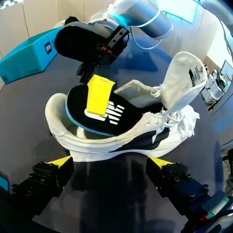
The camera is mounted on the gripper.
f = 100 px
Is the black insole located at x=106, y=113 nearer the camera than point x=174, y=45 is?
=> Yes.
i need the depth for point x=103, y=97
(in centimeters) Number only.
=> 10.7
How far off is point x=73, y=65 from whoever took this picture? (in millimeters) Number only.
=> 332
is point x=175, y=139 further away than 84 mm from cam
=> Yes.
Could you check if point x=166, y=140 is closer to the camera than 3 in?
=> No.
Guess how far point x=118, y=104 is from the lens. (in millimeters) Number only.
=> 128
